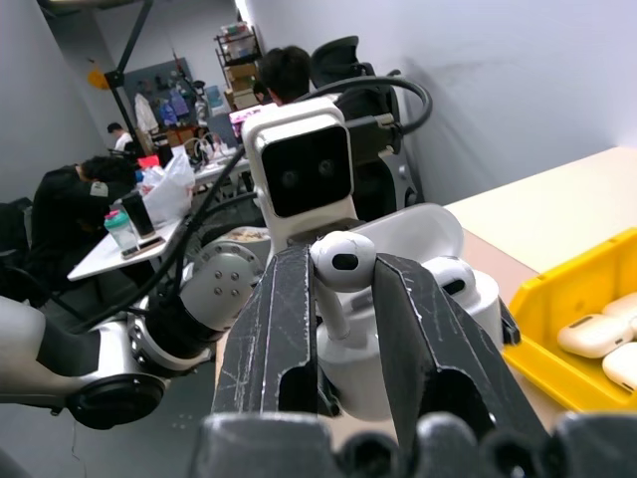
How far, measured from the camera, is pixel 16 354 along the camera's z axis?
24.2 cm

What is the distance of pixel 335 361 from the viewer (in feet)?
0.376

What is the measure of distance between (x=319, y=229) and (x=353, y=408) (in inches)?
3.44

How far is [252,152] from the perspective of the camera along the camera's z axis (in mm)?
176

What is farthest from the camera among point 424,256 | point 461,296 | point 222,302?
point 222,302

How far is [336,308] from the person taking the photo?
0.114 metres

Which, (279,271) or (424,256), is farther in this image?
(424,256)

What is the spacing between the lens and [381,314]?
8.5 cm

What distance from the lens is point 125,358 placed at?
0.293m

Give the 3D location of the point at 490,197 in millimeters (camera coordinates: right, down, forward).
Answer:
(322, -74, 714)

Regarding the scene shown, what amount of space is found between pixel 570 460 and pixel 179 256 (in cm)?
24.6

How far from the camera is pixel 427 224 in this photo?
15.7cm

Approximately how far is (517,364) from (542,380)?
0.024 m

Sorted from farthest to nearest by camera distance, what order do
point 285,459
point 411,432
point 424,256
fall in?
1. point 424,256
2. point 411,432
3. point 285,459

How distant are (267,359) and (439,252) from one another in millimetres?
111

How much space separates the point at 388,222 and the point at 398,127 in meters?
0.065

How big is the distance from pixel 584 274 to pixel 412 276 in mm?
334

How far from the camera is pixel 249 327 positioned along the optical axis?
2.55 inches

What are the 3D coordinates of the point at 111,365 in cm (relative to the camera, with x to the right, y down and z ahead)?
(-14.8, 9.3, 28.5)

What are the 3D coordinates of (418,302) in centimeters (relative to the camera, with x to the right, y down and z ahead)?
(1.9, 1.1, 7.0)

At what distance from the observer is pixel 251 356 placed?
0.059 metres

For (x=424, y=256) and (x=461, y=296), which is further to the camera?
(x=424, y=256)
